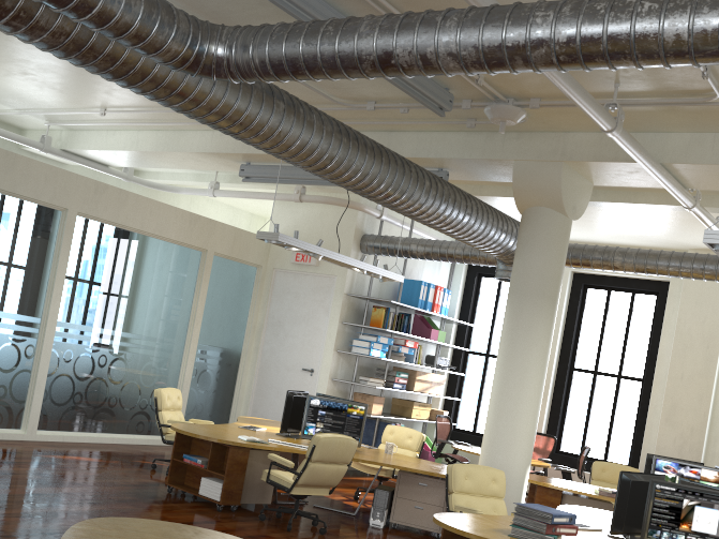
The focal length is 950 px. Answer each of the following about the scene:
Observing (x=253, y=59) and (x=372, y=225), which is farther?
(x=372, y=225)

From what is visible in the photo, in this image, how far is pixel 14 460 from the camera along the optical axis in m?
9.98

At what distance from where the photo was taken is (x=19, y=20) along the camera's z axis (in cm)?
537

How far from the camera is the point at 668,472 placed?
39.5 ft

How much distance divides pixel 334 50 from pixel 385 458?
21.1 feet

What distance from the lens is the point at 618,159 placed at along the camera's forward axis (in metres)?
9.93

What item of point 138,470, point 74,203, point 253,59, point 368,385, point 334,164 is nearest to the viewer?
point 253,59

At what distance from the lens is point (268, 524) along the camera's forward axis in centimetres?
941

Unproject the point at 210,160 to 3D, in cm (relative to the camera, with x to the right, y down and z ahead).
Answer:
(-205, -152, 1306)

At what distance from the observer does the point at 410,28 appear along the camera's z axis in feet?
17.3

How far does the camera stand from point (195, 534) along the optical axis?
4776 mm

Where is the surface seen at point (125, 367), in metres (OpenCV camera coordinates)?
(-3.30, 1.38, 13.16)

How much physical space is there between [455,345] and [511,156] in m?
8.09

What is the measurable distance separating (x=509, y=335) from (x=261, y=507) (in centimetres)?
323

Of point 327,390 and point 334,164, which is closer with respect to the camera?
point 334,164

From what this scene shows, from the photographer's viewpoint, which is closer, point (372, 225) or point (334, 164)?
point (334, 164)

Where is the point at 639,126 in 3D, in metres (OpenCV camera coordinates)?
(2.60, -1.34, 9.70)

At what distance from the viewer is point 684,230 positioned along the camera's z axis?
48.0ft

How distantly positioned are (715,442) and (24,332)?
1059cm

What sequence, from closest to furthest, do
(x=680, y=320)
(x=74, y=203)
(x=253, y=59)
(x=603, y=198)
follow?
1. (x=253, y=59)
2. (x=74, y=203)
3. (x=603, y=198)
4. (x=680, y=320)

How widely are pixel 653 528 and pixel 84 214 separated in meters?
7.82

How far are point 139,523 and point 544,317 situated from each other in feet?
21.2

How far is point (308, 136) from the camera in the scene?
7883mm
